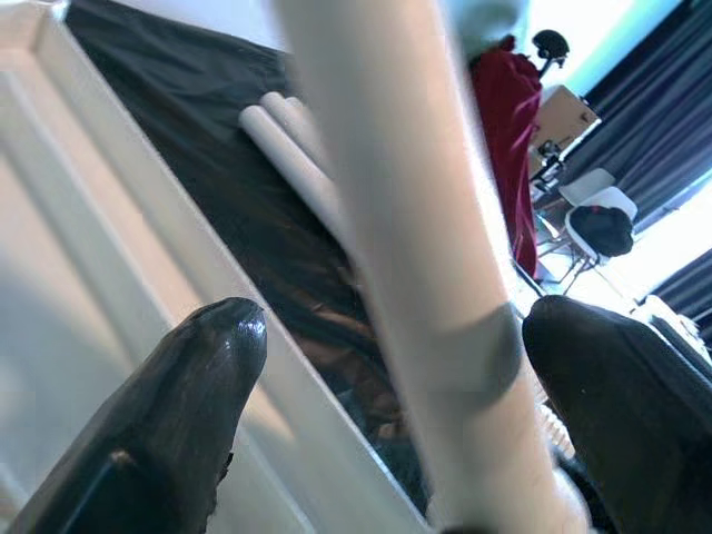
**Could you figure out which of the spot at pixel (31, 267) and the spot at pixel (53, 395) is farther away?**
The spot at pixel (31, 267).

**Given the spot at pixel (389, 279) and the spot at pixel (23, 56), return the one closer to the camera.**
The spot at pixel (389, 279).

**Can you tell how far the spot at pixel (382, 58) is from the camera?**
0.078 m.

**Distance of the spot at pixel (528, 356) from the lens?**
0.093 m.

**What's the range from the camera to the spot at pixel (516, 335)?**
0.096 m.

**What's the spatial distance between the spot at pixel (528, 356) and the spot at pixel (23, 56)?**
0.312 m.

